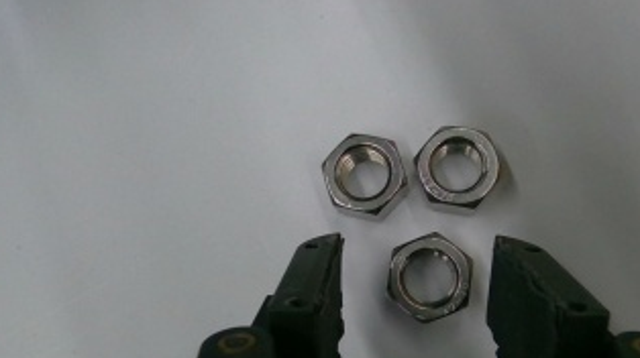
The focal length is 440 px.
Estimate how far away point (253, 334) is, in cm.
6.9
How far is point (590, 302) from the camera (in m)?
0.07
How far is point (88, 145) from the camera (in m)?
0.14
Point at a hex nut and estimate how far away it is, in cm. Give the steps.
Location: (463, 141)
Edges: (444, 129), (475, 209)
Size in the image = √((475 − 444)² + (209 − 129)²) = 86 px
Real size ≈ 2.3 cm
Depth = focal length × real size ÷ size in the image = 440 × 2.3 ÷ 86 = 11.8 cm
